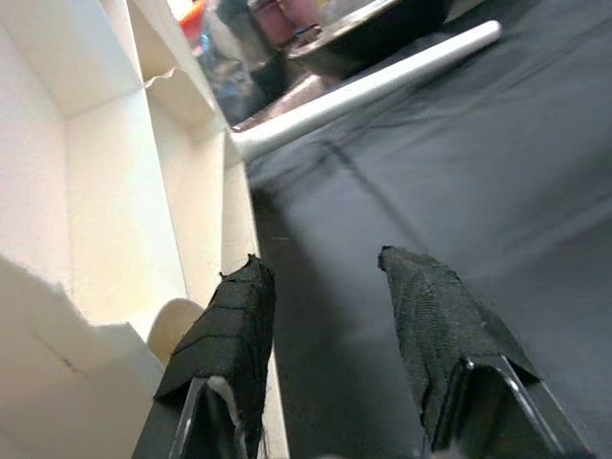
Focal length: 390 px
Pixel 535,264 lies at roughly 18 centimeters from the camera.
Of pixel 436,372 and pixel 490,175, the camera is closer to pixel 436,372.
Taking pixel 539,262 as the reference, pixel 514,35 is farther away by 22 centimeters.
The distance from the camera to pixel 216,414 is 6 centimeters.
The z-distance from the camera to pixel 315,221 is 32 centimeters.
